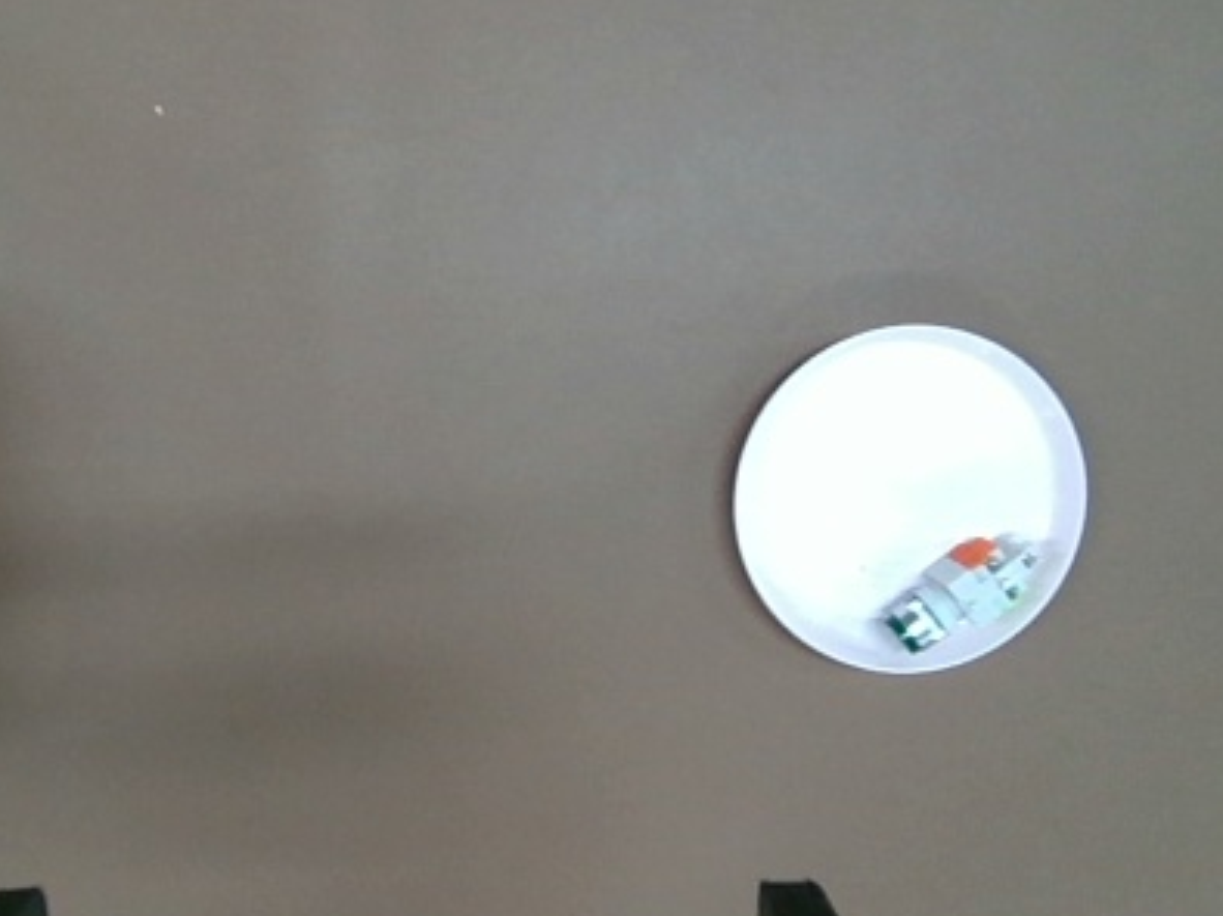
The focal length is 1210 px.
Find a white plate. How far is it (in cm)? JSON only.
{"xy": [907, 442], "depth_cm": 64.1}
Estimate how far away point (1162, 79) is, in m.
0.623
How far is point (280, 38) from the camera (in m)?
0.622
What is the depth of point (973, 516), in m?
0.645
